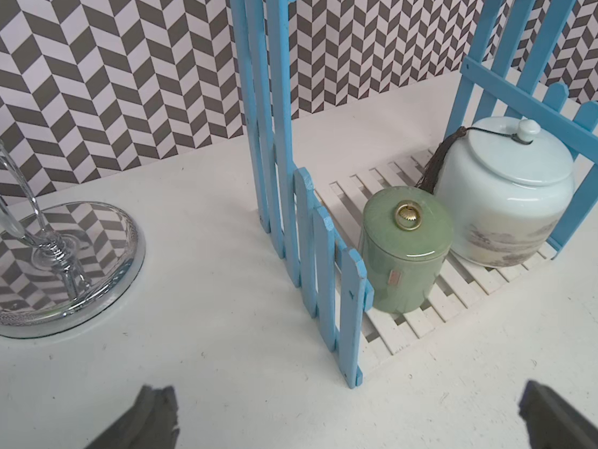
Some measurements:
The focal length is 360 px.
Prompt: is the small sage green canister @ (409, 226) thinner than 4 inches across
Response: Yep.

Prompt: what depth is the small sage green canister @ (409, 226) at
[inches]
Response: 12.4 inches.

